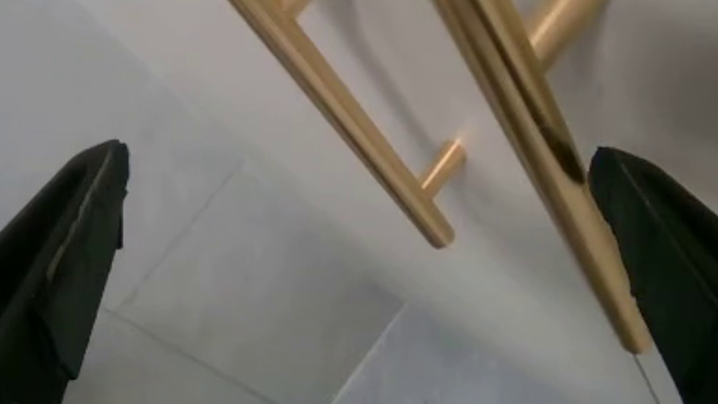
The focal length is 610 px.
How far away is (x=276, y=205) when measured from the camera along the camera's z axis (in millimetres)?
692

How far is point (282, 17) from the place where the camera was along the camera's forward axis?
0.552 feet

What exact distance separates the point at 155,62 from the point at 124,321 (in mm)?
287

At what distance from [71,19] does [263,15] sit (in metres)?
0.378

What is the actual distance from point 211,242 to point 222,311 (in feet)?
0.299

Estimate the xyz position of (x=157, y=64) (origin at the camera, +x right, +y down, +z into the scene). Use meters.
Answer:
(-0.165, -0.113, 0.485)

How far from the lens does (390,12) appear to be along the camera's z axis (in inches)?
7.53

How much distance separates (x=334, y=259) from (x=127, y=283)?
10.38 inches

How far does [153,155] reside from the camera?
57.4 cm

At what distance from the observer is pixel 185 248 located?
2.090 feet

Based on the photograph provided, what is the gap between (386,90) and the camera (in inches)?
9.62

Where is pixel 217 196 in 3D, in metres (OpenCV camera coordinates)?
(-0.150, -0.007, 0.632)

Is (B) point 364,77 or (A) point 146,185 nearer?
(B) point 364,77

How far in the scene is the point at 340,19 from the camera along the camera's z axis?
0.216m

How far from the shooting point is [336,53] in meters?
0.242

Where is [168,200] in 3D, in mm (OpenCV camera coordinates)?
(-192, -2, 603)

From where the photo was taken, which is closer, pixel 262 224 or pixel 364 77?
pixel 364 77

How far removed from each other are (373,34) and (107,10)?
0.305 metres

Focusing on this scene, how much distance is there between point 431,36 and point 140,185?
0.450 meters

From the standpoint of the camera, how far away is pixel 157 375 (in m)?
0.673
